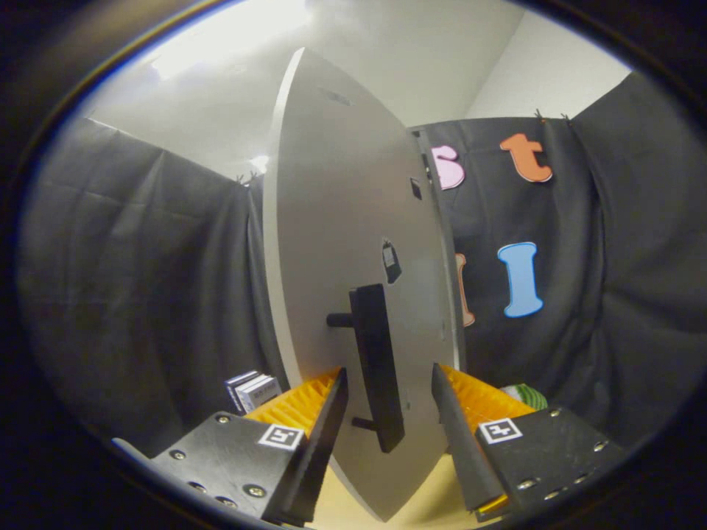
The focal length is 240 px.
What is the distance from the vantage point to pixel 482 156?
2.465 feet

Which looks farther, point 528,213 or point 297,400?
point 528,213

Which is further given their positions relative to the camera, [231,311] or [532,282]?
[231,311]

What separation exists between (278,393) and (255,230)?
84.3cm

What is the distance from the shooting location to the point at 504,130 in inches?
27.24

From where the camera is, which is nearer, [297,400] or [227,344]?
[297,400]

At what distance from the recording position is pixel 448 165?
0.824 metres

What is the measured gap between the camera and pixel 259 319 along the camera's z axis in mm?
1047

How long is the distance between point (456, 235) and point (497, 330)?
0.433m

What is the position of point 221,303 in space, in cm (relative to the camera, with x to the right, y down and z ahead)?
(-57.0, 17.8, 91.0)

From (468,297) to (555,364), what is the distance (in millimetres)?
496

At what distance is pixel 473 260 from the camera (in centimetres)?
78.7

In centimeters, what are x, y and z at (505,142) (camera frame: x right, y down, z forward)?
(57.4, -57.5, 69.7)

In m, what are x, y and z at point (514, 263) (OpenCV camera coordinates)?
(0.556, -0.010, 0.708)

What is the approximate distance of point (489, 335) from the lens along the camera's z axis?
0.748 m

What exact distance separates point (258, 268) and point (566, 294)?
1.289 meters

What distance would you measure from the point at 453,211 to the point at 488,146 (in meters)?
0.364

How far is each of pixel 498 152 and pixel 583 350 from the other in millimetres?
961

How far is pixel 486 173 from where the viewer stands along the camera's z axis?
749 millimetres

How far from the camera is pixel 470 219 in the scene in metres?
0.789

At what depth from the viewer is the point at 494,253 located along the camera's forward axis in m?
0.745
